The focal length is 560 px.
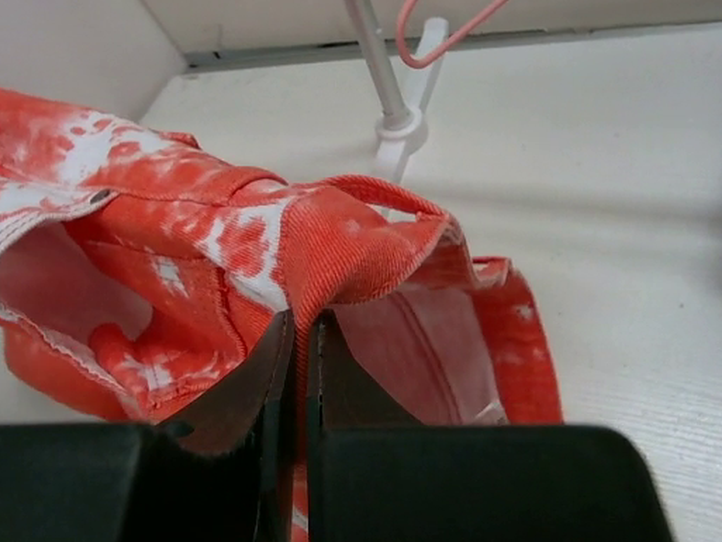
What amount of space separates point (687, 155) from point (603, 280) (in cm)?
14.5

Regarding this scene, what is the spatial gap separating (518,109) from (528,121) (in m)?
0.023

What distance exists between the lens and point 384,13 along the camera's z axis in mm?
750

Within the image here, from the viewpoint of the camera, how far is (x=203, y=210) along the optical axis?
0.517 ft

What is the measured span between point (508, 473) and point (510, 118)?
0.610m

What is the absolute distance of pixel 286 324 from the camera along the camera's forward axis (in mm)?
129

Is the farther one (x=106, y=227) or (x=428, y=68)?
(x=428, y=68)

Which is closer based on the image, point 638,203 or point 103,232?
point 103,232

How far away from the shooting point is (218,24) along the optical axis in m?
0.878

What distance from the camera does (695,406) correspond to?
0.394m

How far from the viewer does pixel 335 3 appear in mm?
764

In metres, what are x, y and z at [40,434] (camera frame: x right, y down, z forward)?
(-0.020, 0.010, 0.033)

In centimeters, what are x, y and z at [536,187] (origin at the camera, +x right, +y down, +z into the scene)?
(16.7, -7.9, 53.7)

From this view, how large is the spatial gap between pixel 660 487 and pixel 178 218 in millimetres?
364

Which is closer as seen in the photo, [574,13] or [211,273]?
[211,273]

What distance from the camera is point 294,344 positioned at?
11.8 centimetres

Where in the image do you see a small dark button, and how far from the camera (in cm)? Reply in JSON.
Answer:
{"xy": [102, 197], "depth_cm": 17.5}

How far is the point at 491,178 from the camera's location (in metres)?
0.563
